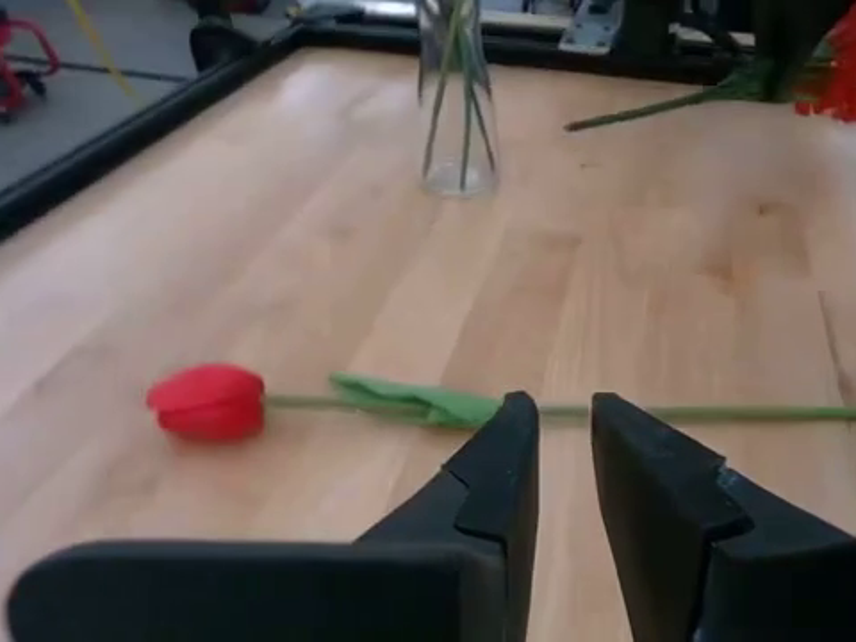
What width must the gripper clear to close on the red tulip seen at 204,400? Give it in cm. about 3.1 centimetres
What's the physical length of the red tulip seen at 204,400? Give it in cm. about 4.6 centimetres
